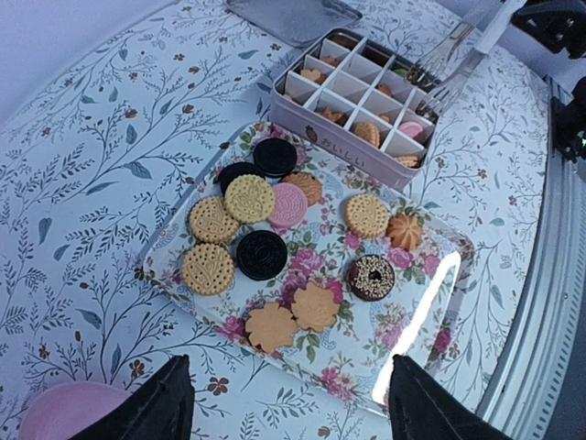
With the camera unmoved, the horizontal direction the pink plate at [71, 405] must move in to be centred is right.
On the horizontal axis of the image, the gripper is positioned relative to the flowered rectangular tray at [346, 359] on the left.
the pink divided box at [349, 91] is the destination; in depth from the camera, the pink plate at [71, 405] goes farther
